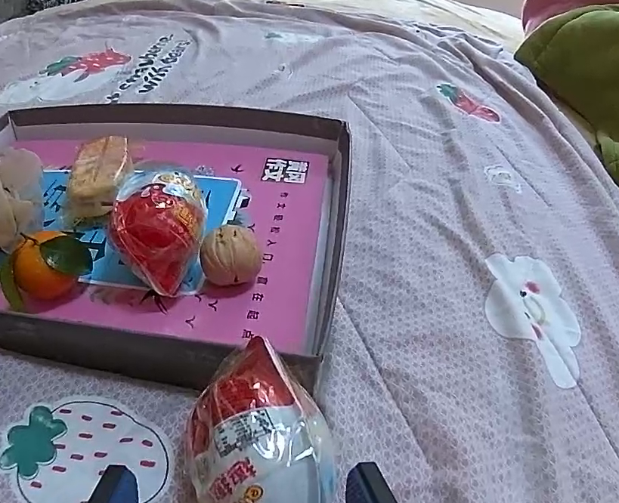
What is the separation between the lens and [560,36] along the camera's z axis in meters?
0.56

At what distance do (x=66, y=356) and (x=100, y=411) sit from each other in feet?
0.11

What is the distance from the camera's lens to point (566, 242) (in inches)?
12.33

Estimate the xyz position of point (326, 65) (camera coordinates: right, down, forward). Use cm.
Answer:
(2.5, -21.9, 51.3)

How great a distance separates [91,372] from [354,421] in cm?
12.2

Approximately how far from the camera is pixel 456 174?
35.8 centimetres

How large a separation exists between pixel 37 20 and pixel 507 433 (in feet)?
3.32

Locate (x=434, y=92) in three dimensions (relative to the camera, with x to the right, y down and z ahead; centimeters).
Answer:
(13.9, -18.0, 48.2)

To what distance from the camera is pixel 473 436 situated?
0.18 m

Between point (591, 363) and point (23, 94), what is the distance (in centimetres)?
57.1

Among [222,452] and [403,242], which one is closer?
[222,452]

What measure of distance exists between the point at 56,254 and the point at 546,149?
0.45 m

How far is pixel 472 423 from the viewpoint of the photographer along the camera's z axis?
188 mm

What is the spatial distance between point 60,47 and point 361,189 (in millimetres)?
518

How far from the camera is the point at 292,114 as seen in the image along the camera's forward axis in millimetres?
346

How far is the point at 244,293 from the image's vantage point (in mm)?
237

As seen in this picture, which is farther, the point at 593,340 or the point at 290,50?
the point at 290,50

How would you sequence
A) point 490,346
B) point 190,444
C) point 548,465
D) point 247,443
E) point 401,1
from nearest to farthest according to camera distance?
point 247,443, point 190,444, point 548,465, point 490,346, point 401,1

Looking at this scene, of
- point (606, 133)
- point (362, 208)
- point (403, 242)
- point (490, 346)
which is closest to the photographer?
point (490, 346)

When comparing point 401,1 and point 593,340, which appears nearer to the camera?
point 593,340

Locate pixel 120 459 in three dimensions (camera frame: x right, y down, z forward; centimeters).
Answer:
(-7.3, 7.9, 15.6)

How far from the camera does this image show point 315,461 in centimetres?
13.0

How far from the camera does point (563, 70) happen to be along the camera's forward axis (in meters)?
0.56
